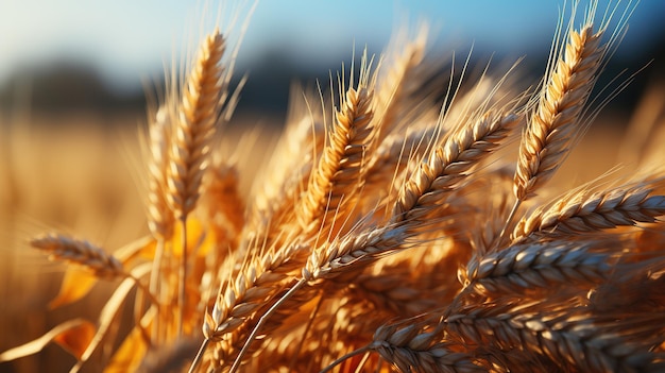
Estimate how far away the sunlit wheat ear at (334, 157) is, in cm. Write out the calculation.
Edge pixels: (372, 59), (310, 234)
True size ≈ 8.6 cm
Size in the image = √((372 - 310)² + (234 - 59)²) = 186 px
Focal length ≈ 1140 px
Depth = focal length × true size / size in the image = 1140 × 8.6 / 186 = 52.7 cm
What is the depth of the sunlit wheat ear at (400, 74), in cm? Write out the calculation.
Edge pixels: (427, 23), (375, 141)
True size ≈ 8.0 cm
Size in the image = √((427 - 375)² + (141 - 23)²) = 129 px
Depth = focal length × true size / size in the image = 1140 × 8.0 / 129 = 70.7 cm
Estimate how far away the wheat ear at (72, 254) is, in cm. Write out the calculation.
Edge pixels: (33, 238), (125, 275)
True size ≈ 5.0 cm
Size in the image = √((125 - 33)² + (275 - 238)²) = 99 px
Depth = focal length × true size / size in the image = 1140 × 5.0 / 99 = 57.6 cm
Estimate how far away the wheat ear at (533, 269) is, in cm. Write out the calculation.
Edge pixels: (458, 276), (608, 262)
True size ≈ 6.4 cm
Size in the image = √((608 - 458)² + (276 - 262)²) = 151 px
Depth = focal length × true size / size in the image = 1140 × 6.4 / 151 = 48.3 cm
